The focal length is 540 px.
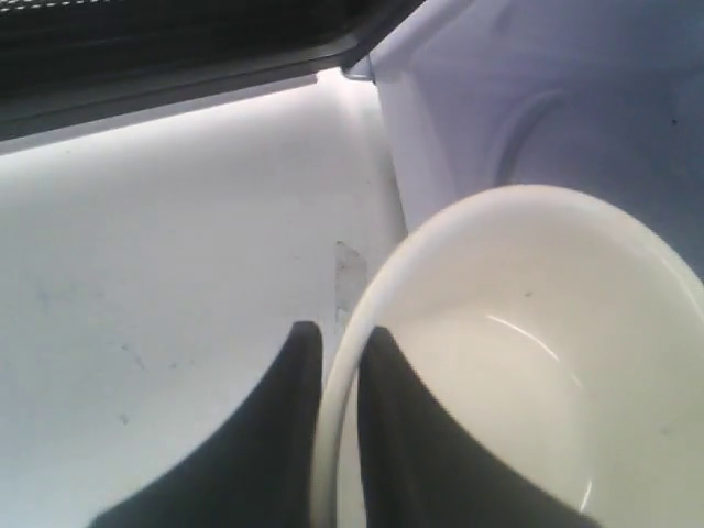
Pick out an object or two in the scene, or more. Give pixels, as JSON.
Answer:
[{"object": "cream bowl", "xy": [517, 364]}]

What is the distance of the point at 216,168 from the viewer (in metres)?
0.262

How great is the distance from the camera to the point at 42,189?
0.741 feet

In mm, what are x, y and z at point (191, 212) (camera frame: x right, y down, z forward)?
(-73, -13, 251)

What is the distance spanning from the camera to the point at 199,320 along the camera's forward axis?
0.245 metres

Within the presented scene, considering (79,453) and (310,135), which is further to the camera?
(310,135)

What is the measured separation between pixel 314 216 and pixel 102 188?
0.100 metres

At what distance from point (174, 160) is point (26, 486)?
0.470 ft

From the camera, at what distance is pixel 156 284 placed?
238mm

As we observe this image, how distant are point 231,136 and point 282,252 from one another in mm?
62

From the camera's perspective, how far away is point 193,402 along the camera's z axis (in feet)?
0.781

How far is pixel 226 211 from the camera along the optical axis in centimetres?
26.0

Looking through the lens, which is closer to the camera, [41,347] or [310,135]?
[41,347]

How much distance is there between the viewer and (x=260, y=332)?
25.7 centimetres

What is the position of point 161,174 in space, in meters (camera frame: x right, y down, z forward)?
(-0.086, -0.030, 0.247)

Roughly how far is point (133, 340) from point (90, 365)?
0.060 ft

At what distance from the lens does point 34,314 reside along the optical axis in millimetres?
214
